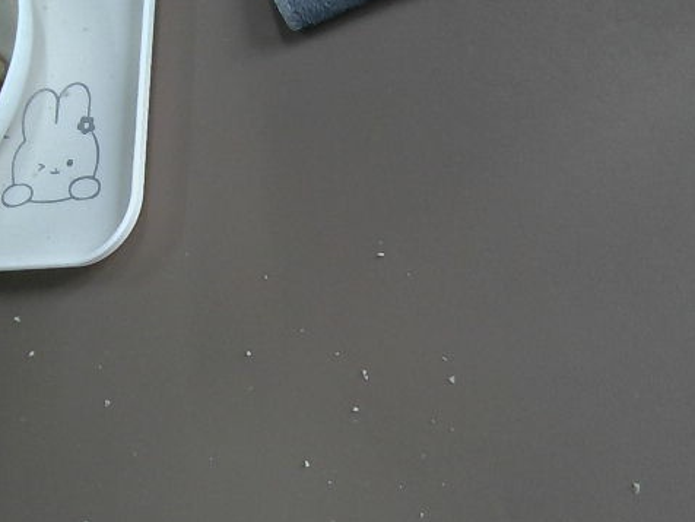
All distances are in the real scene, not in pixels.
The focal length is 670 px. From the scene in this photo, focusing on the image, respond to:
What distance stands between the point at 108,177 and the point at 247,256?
0.09 metres

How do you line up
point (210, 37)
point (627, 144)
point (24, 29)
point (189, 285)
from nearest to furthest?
point (627, 144), point (189, 285), point (210, 37), point (24, 29)

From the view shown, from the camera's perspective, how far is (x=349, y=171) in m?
0.30

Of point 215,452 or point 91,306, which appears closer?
point 215,452

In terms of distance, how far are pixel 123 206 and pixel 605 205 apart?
21.9 centimetres

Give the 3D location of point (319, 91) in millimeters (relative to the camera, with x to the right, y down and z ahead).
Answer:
(-13, -77, 313)

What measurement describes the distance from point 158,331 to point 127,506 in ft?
0.26

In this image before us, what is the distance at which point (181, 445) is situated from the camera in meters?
0.30

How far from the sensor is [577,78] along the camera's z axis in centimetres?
27.8

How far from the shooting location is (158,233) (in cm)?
32.3

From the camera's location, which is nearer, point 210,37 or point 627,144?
point 627,144

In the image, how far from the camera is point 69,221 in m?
0.34

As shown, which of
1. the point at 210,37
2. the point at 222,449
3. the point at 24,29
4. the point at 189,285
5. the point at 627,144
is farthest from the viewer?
the point at 24,29

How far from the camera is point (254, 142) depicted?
12.50 inches

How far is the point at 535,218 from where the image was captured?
0.27 metres

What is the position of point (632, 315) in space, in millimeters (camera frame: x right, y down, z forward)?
(108, 20, 253)

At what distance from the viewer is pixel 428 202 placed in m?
0.29

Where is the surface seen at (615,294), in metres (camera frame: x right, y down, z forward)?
(0.102, 0.013, 0.257)

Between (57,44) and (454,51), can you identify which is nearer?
(454,51)

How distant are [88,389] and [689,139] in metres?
0.28

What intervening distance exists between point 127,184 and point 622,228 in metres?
0.23

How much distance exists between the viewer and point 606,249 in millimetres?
261

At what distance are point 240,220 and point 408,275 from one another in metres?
0.08
